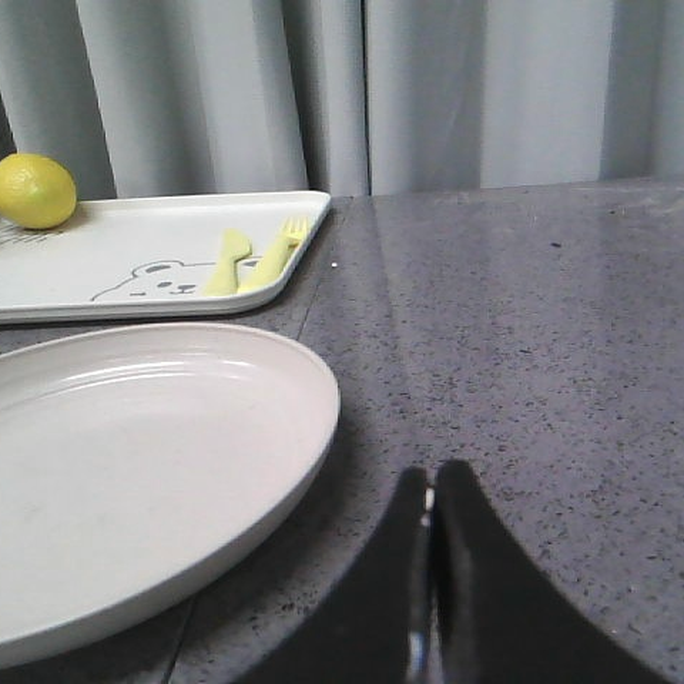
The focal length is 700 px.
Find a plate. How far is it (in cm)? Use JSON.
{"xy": [147, 449], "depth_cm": 29.9}
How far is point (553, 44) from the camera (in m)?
0.655
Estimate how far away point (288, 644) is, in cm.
6.8
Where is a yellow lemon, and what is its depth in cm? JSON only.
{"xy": [30, 188], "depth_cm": 58.7}
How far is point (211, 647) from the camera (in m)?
0.205
